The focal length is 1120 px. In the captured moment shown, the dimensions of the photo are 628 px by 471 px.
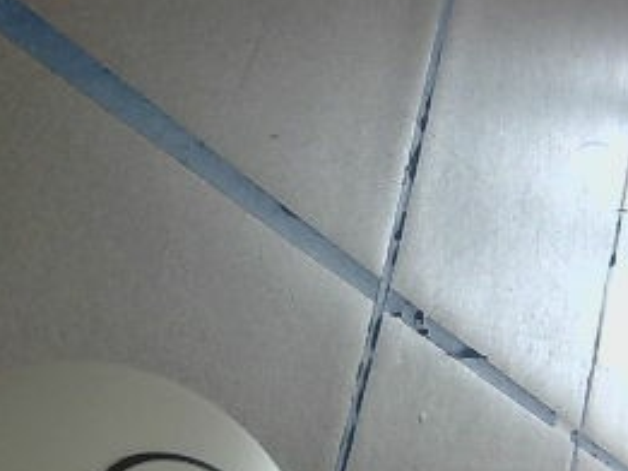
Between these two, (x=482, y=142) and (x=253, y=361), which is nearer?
(x=253, y=361)

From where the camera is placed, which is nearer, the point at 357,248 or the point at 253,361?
the point at 253,361

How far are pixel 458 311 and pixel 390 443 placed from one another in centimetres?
9.0

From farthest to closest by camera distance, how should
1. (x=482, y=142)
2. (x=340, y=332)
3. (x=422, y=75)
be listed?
(x=482, y=142) > (x=422, y=75) > (x=340, y=332)

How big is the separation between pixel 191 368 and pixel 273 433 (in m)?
0.066

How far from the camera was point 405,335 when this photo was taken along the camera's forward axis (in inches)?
20.17

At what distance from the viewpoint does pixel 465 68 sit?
541mm

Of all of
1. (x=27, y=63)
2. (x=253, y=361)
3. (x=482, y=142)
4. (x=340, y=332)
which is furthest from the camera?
(x=482, y=142)

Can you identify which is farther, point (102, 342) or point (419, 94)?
point (419, 94)

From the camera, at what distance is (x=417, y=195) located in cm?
50.8

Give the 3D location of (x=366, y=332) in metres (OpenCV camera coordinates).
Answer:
(0.022, 0.041, 0.475)

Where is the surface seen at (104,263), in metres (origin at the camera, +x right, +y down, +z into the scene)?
(-0.059, 0.008, 0.311)

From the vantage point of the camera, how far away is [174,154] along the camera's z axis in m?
0.336

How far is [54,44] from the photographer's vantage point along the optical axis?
28.2cm

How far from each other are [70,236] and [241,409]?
11.8cm

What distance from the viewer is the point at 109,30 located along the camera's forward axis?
0.989 ft

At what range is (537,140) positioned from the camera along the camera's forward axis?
65.3 centimetres

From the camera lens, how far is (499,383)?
2.101ft

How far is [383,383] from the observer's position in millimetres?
496

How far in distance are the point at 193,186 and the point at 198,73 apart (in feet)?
0.115

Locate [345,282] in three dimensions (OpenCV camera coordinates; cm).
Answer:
(1.2, 1.9, 45.3)

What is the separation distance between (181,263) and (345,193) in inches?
4.48

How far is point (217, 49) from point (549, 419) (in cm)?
47.0
